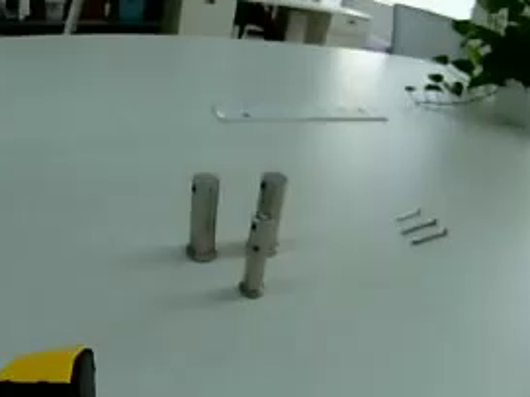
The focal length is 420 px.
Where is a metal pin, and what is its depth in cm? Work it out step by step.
Position in the image: (206, 188)
Edge pixels: (201, 261), (204, 173)
Size in pixels = sqrt((204 - 201)**2 + (261 - 173)**2) = 88 px
Physical size ~ 5.8 cm
Depth = focal length * physical size / size in pixels = 420 * 5.8 / 88 = 27.7 cm
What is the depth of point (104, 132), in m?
0.343
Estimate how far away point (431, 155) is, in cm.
54.1
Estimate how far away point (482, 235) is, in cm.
40.4
